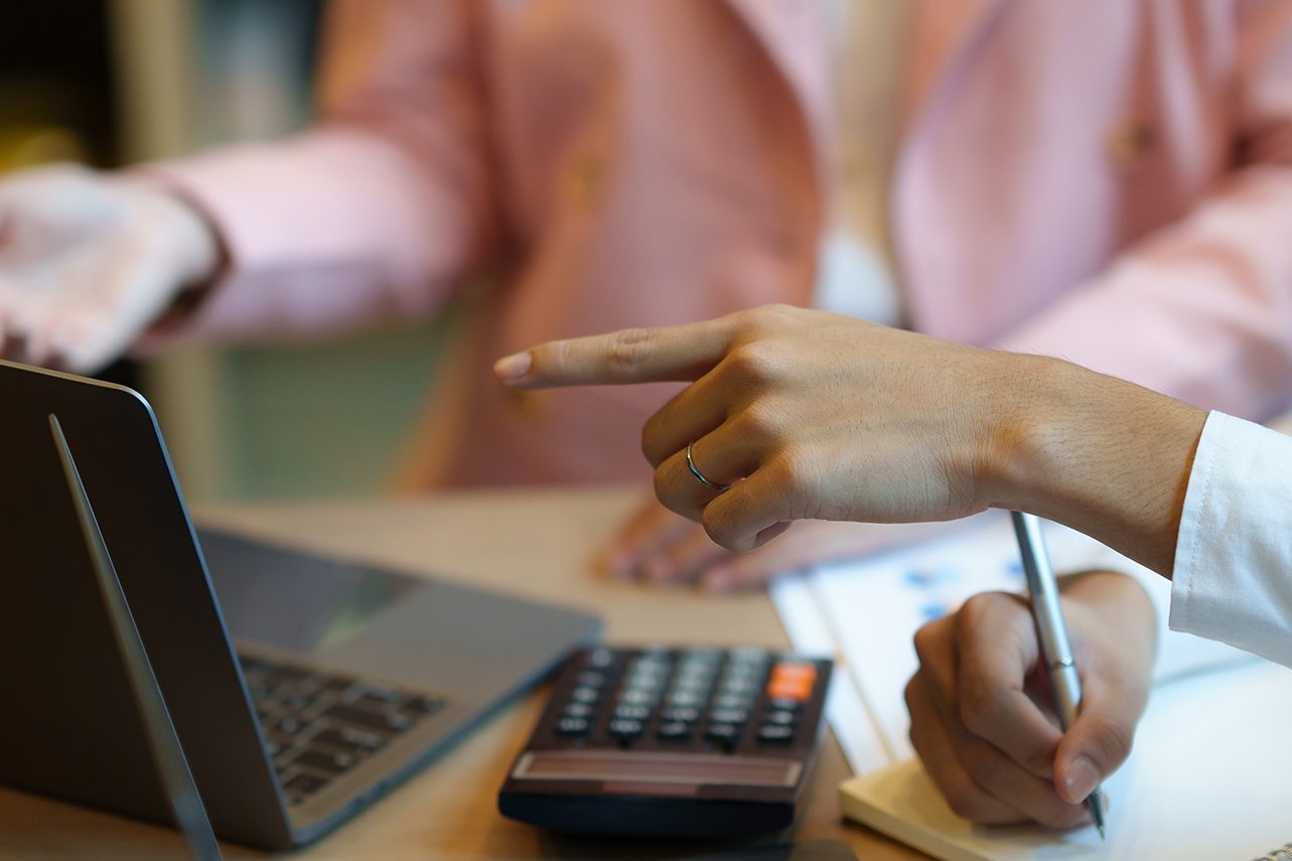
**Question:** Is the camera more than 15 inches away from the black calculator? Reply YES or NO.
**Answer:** YES

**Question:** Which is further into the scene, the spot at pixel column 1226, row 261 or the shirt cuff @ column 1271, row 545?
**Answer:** the spot at pixel column 1226, row 261

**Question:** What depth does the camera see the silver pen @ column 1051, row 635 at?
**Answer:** ~34.2 inches

